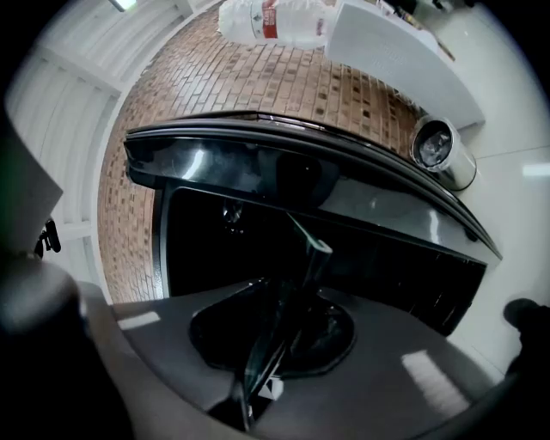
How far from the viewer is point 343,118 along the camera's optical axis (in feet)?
1.557

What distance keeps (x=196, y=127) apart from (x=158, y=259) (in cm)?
17.8

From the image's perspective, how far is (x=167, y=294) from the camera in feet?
0.485

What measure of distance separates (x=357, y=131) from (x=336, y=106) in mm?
155

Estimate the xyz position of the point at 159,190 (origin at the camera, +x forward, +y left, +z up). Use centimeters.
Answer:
(12.8, 14.4, 3.3)

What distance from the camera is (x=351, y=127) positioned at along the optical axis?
47.7 cm

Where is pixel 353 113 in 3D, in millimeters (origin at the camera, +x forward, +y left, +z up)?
(469, -375, 499)

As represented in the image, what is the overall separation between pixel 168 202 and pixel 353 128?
0.714 metres

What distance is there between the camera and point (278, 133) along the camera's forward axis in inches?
2.64

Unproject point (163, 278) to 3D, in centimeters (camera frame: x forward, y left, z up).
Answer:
(14.5, 16.3, -8.9)

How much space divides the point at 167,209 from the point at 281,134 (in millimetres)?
154

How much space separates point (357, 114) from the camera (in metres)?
0.469

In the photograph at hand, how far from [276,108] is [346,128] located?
0.330 metres

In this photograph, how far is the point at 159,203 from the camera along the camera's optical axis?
131 millimetres

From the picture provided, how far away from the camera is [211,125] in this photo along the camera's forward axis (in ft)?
0.228

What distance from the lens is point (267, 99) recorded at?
1.578 ft

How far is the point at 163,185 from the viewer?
0.126m
